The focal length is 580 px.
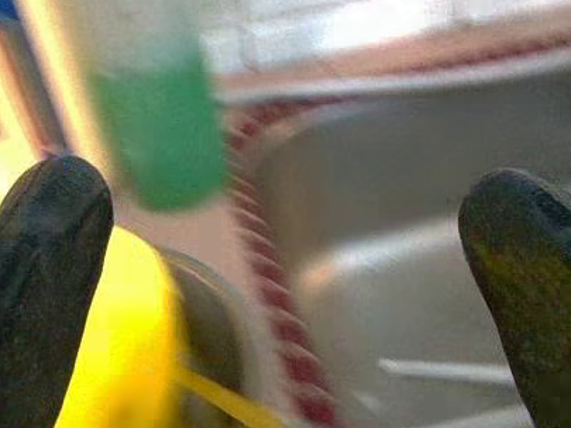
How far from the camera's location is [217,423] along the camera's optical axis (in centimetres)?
18.4

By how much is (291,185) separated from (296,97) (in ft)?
0.207

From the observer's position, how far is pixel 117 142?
0.282 metres

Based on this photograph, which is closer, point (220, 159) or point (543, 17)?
point (220, 159)

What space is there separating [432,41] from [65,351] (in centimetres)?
43.5

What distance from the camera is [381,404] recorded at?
0.375m

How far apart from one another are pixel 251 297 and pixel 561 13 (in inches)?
15.22

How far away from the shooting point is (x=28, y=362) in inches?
2.71

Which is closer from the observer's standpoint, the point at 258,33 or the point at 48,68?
the point at 48,68

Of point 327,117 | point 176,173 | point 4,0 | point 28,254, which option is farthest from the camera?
point 327,117

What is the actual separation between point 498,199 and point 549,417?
0.105ft

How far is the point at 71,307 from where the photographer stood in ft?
0.270

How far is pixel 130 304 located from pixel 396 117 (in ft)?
0.963

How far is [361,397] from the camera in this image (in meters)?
0.379

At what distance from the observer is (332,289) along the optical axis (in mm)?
444

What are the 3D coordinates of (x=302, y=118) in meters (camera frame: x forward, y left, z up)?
(0.397, -0.011, 0.067)

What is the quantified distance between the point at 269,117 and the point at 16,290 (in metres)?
0.339

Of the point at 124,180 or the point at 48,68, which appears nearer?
the point at 48,68

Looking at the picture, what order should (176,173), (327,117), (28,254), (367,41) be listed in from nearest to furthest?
(28,254) → (176,173) → (327,117) → (367,41)

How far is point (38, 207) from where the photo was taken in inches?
3.12

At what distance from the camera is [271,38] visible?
448 mm

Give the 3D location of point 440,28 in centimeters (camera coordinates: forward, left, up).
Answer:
(47.6, -13.0, 15.6)

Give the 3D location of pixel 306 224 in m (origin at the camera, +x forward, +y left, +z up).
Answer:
(0.427, -0.015, -0.007)
